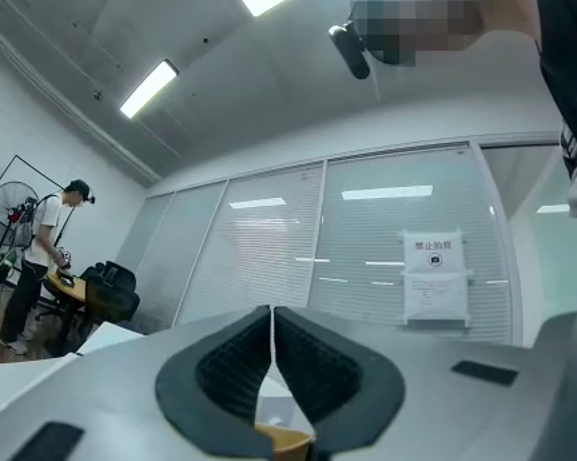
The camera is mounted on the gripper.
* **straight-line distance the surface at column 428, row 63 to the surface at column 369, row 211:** 195cm
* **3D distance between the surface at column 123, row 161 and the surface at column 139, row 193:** 75cm
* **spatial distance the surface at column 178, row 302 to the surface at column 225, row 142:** 228cm
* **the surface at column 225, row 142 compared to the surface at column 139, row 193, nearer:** the surface at column 225, row 142
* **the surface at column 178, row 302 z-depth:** 181cm
